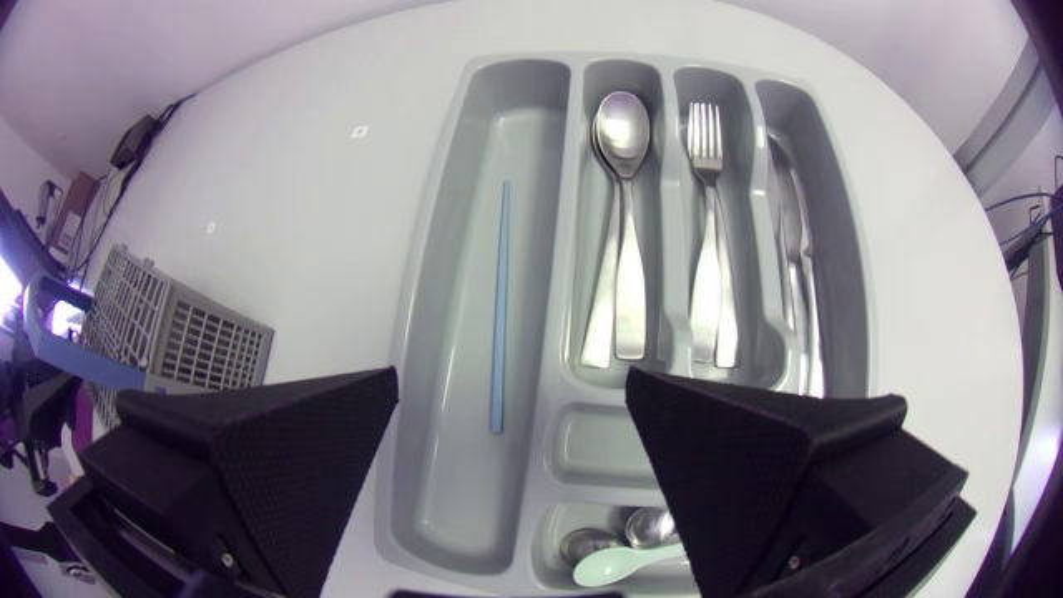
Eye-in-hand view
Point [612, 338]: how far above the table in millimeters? About 0 mm.
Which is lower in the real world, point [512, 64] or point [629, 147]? Point [629, 147].
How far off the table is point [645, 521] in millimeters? About 16 mm.
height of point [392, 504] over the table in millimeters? About 35 mm.
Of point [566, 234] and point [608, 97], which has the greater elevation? Point [566, 234].
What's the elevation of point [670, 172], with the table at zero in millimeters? About 30 mm.
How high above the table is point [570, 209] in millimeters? About 54 mm.
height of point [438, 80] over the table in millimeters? About 0 mm.
